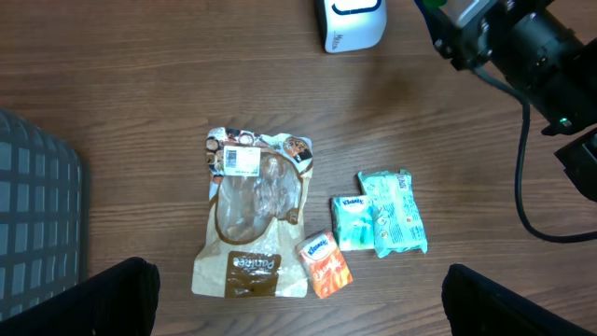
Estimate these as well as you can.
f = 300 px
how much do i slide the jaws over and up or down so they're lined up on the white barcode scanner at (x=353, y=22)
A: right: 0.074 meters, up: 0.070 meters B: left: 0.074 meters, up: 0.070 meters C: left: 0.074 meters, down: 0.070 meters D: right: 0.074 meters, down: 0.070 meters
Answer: A
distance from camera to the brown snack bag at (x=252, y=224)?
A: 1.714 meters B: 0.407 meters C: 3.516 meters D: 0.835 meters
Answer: B
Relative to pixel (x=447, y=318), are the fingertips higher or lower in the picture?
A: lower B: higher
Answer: B
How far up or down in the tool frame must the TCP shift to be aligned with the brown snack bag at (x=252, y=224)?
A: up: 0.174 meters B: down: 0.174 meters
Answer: B
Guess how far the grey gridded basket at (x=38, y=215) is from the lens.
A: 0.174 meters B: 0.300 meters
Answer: B
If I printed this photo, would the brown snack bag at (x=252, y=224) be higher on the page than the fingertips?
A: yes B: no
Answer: A
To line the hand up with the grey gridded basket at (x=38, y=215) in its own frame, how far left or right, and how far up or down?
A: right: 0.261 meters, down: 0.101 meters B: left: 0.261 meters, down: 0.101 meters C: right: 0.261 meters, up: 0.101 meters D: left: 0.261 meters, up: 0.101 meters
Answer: B
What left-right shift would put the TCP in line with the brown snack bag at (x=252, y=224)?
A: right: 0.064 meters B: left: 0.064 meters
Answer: B
